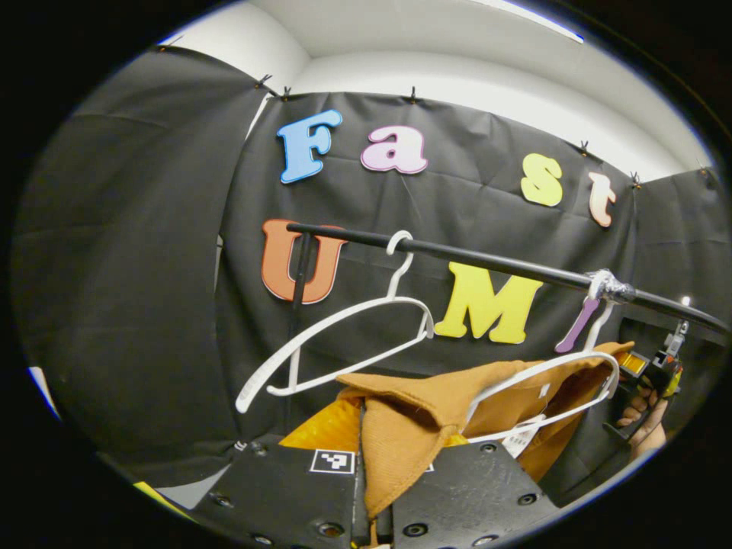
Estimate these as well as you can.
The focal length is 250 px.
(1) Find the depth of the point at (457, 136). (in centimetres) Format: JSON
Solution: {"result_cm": 68.9}
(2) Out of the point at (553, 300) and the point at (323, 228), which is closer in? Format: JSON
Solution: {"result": "point at (323, 228)"}
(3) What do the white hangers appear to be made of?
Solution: They appear to be made of plastic.
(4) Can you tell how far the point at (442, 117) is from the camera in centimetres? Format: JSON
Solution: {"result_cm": 68.9}
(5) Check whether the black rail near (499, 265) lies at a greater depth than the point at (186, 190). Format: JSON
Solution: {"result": false}
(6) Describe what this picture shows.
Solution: A fisheye view from a gripper shows white hangers on a black rail, one of them with a brownish-orange garment, in front of black fabric decorated with colorful letters, with a hand holding a device at the right.
